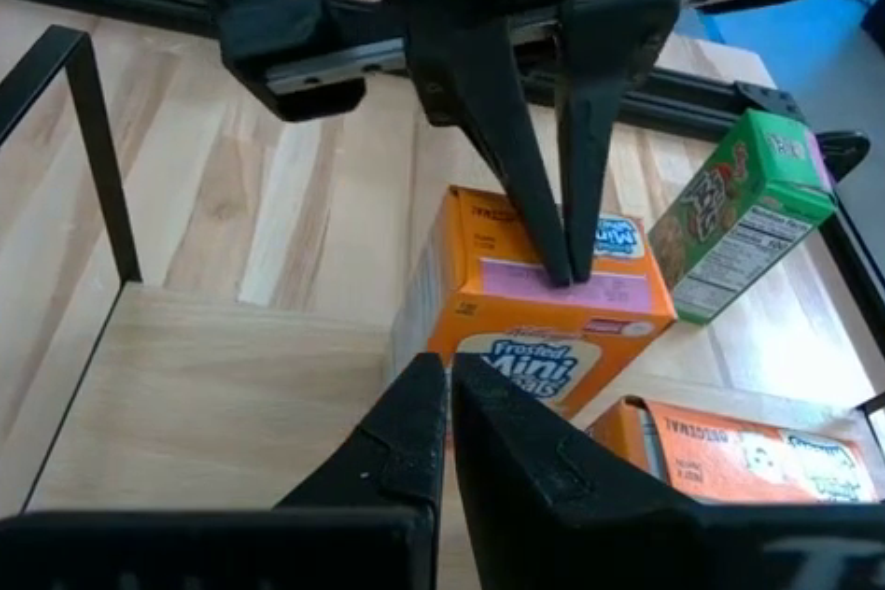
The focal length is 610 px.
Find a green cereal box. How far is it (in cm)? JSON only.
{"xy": [751, 204], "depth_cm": 33.0}
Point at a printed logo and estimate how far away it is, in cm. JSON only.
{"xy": [618, 238], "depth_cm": 19.7}
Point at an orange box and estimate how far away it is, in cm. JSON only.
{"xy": [561, 338], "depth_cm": 19.1}
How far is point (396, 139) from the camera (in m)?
0.46
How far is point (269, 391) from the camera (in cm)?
27.3
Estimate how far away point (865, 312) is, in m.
0.45
